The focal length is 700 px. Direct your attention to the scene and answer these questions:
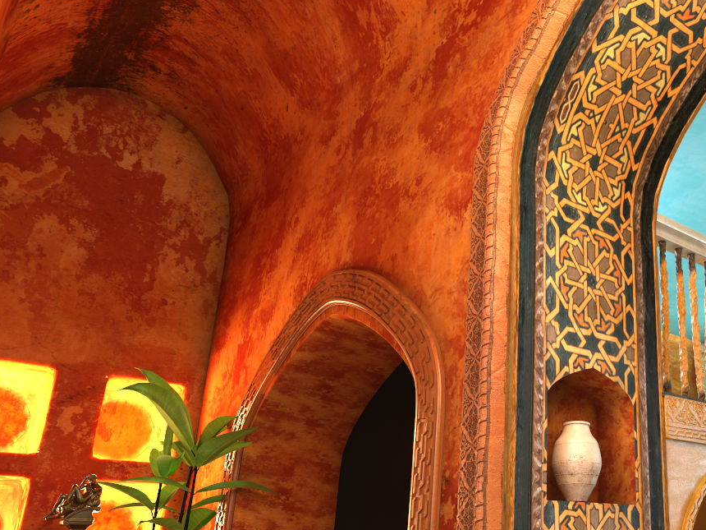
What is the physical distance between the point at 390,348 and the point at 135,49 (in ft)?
11.6

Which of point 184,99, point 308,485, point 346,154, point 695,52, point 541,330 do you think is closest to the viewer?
point 541,330

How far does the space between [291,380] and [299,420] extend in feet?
1.48

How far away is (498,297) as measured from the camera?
318cm

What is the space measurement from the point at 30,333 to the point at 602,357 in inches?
192

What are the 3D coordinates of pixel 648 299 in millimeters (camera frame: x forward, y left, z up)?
(3698, -1635, -182)

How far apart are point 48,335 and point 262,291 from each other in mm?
1744

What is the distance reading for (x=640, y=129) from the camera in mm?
3799

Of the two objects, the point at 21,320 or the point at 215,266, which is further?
the point at 215,266

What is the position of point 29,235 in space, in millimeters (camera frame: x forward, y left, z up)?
(6748, 2568, 213)

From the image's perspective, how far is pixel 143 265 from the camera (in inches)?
279

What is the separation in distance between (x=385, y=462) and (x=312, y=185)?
2.23 m

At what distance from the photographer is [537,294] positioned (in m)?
3.29

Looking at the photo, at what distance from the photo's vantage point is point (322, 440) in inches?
232

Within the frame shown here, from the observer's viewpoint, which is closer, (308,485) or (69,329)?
(308,485)

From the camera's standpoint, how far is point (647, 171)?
3.90 meters

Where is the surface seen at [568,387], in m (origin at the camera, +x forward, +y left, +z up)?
(3.57, -1.13, -0.65)

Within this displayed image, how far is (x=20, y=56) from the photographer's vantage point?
6.22 meters

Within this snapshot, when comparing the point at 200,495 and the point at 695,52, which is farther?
the point at 200,495

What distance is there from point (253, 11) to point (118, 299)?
8.91 feet

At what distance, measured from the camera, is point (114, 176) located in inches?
284

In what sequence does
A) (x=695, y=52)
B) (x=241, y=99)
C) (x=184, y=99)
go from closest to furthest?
(x=695, y=52) < (x=241, y=99) < (x=184, y=99)

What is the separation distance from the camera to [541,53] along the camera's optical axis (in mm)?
3427
